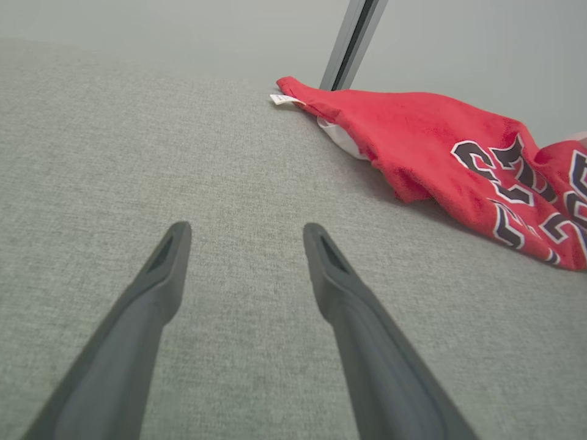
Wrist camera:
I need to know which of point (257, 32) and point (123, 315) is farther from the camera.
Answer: point (257, 32)
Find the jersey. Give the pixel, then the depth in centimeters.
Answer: (436, 146), 29 centimeters
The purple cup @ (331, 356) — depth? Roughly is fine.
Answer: not in the image
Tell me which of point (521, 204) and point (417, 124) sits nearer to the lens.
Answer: point (521, 204)
